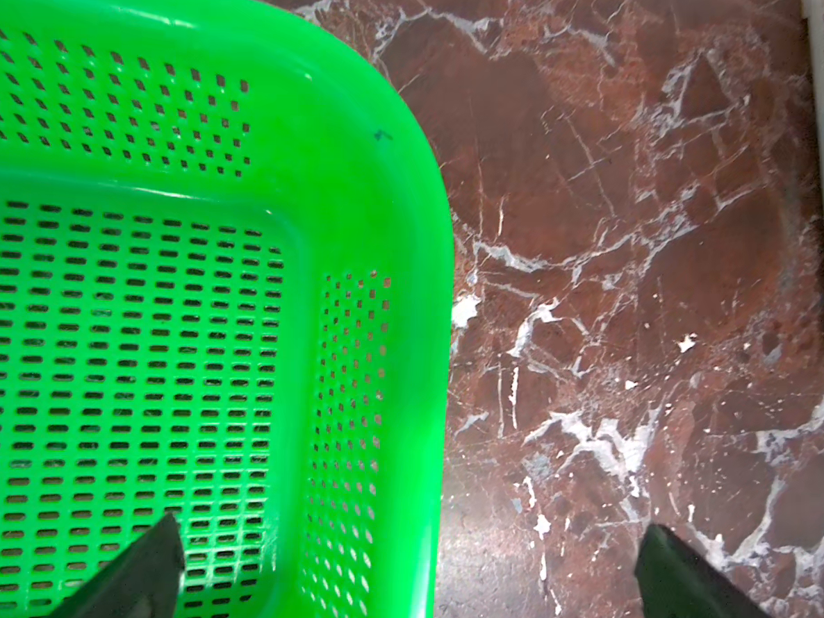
Work out how much the end effector should move sideways and vertically to point at the green basket seen at (356, 89). In centimetres, please. Use a full sentence. -> For the TCP to aim directly at the green basket seen at (356, 89), the required in-plane correction is 1.4cm left and 7.4cm up.
How far away does the green basket seen at (356, 89) sit from the point where this was shot (centimetres)? Use a full sentence. -> The z-distance from the camera to the green basket seen at (356, 89) is 14.5cm.
